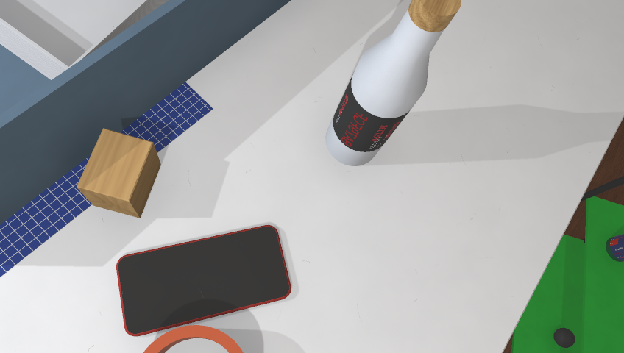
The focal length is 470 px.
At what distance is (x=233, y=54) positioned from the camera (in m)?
0.536

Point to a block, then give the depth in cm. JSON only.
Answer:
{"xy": [120, 173], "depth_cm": 40.9}

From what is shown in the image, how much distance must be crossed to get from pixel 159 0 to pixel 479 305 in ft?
1.443

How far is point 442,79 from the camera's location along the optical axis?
1.880ft

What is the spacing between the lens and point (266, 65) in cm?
53.8

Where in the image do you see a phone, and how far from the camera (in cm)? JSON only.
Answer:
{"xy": [201, 279], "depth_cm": 43.9}

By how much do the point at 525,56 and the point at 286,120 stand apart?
327 mm

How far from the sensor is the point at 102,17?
1.519ft

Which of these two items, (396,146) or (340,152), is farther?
(396,146)

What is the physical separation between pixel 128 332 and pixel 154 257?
0.068 m

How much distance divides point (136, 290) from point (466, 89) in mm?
429

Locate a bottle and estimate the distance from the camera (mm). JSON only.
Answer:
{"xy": [387, 83], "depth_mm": 371}

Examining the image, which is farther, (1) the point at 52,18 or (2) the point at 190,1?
(1) the point at 52,18

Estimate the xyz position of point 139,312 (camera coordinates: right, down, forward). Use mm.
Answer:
(-153, 121, 420)

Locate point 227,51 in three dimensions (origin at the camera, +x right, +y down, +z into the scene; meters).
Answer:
(-0.095, -0.141, 0.535)

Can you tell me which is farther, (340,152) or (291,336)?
(340,152)

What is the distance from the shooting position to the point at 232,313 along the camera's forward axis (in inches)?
17.38

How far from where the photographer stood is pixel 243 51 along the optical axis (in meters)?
0.539

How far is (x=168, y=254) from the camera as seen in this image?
17.38 inches

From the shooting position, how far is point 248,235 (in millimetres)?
460
